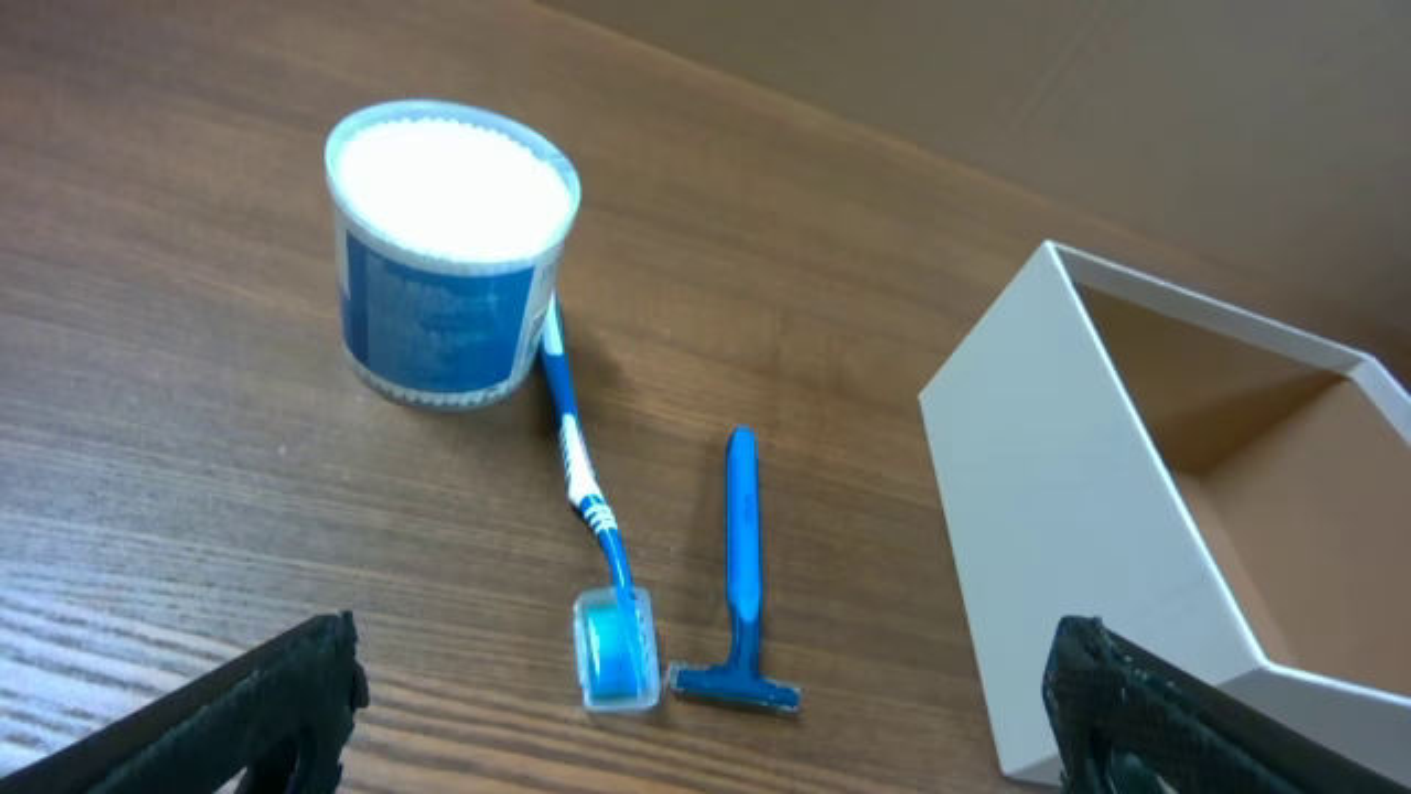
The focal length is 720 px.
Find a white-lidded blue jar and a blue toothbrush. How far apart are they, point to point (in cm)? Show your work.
White-lidded blue jar: at (453, 186), depth: about 23.3 cm
Blue toothbrush: at (614, 629), depth: about 22.6 cm
Gap across the image: about 15.2 cm
Depth gap = 23.3 - 22.6 = 0.7 cm
Distance = sqrt(gap across the image^2 + depth gap^2) = sqrt(15.2^2 + 0.7^2) = 15.2 cm
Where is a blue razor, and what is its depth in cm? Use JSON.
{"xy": [733, 684], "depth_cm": 22.9}
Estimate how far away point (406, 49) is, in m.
0.431
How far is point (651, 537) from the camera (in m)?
0.263
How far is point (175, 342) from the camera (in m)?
0.251
